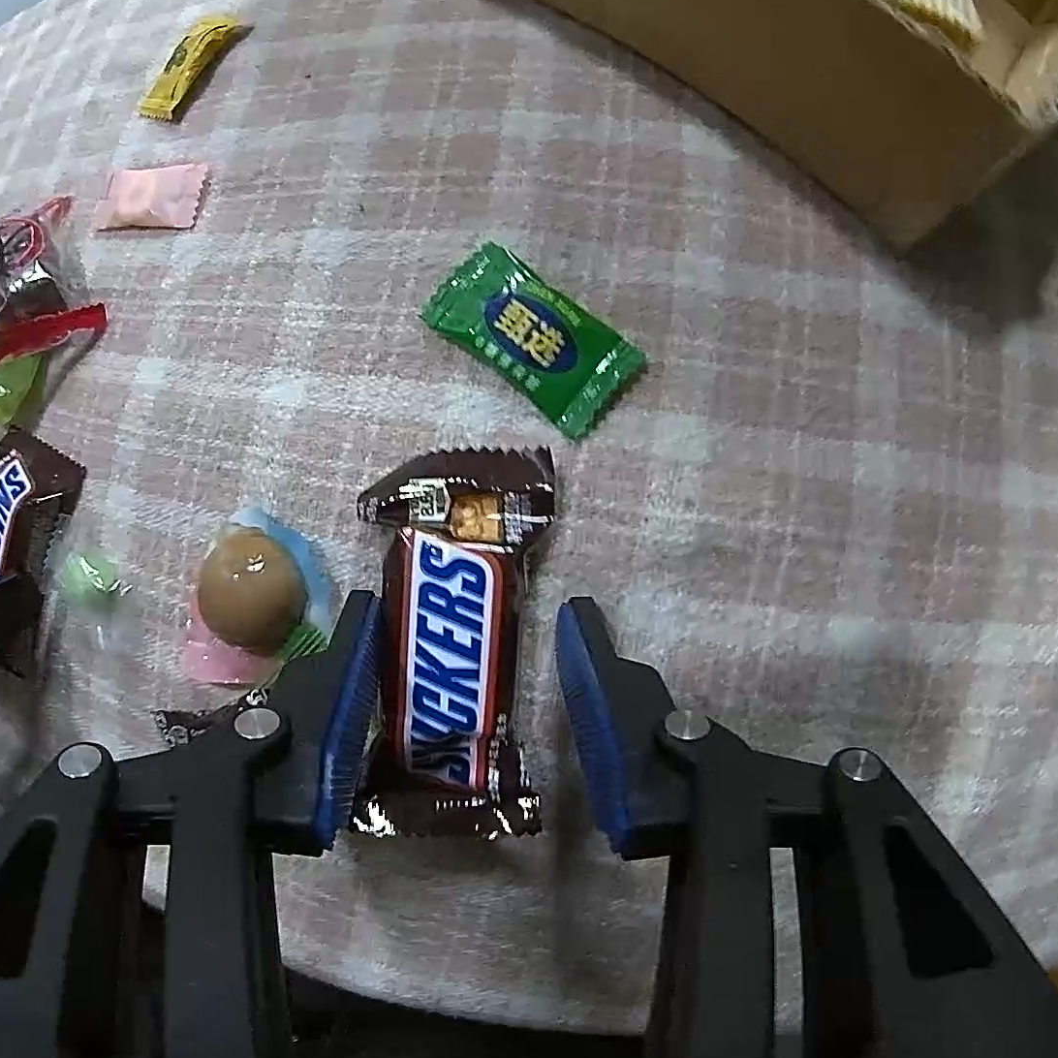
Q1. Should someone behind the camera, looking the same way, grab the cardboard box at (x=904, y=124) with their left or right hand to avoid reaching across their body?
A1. right

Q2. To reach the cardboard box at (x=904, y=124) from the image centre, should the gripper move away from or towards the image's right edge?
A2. towards

